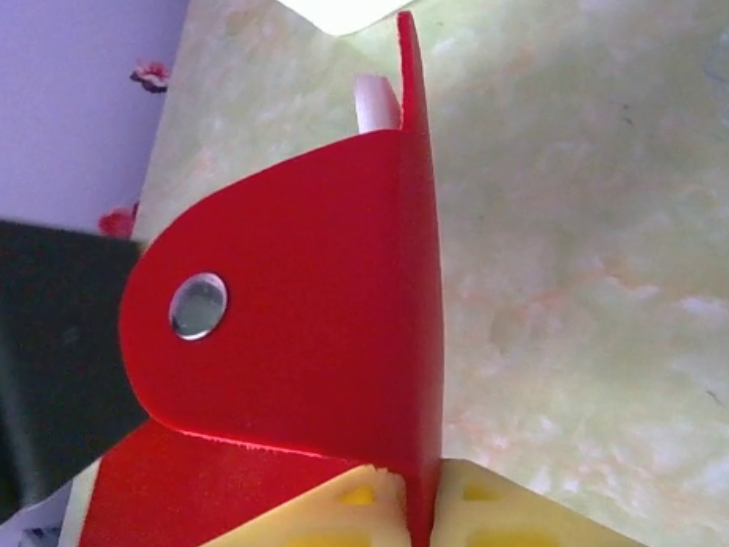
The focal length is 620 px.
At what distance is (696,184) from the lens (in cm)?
21.7

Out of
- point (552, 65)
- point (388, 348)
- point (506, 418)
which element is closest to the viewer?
point (388, 348)

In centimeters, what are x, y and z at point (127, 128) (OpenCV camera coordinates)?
(-26.2, -16.1, 69.5)

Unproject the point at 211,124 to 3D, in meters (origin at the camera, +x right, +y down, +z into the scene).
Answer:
(-0.132, -0.129, 0.537)

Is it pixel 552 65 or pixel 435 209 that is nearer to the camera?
pixel 435 209

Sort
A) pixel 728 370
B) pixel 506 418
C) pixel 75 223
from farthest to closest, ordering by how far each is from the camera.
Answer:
pixel 75 223, pixel 506 418, pixel 728 370

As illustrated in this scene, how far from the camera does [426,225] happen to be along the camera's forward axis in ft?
0.284

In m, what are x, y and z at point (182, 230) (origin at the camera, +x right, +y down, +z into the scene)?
(-0.026, -0.006, 0.090)

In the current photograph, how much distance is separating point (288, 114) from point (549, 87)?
0.219 metres

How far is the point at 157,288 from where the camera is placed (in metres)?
0.087

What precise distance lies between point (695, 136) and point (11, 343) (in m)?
0.225

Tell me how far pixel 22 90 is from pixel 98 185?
0.115 meters

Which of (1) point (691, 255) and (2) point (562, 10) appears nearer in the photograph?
(1) point (691, 255)

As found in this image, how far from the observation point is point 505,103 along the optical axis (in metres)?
0.294

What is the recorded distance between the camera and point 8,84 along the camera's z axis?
0.622 m

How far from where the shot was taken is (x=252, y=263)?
85mm

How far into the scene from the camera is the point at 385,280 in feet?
0.266

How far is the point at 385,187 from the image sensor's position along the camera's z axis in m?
0.086

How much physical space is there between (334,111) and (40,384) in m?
0.304

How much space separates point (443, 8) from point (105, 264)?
0.272 metres

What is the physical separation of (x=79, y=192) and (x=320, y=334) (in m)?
0.664

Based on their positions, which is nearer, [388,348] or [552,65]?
[388,348]

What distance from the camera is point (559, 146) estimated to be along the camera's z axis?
265 mm
